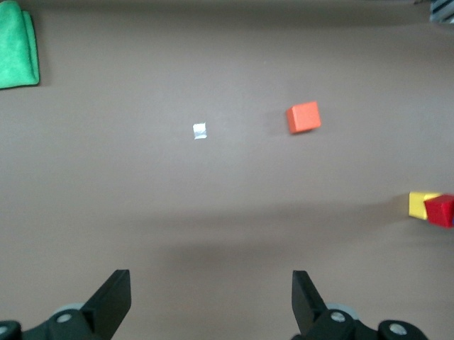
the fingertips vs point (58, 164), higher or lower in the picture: lower
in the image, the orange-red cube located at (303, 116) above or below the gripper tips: above
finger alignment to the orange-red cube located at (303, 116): right 153 millimeters and up 139 millimeters
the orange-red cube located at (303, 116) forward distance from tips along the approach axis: 383 millimeters
